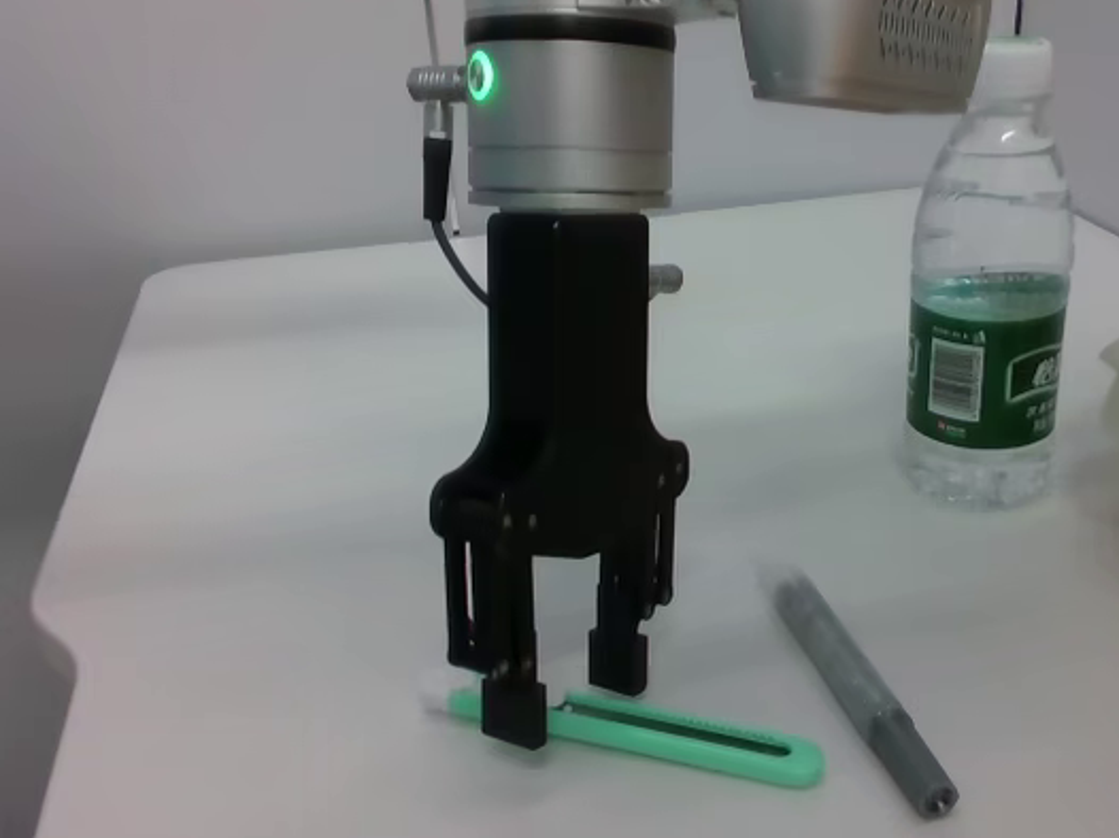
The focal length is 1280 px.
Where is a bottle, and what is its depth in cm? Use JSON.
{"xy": [983, 309], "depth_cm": 48.4}
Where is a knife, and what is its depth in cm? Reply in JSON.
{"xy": [641, 745], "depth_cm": 38.6}
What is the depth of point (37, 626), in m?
0.469
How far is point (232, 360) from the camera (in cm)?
68.5
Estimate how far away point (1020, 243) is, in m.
0.479
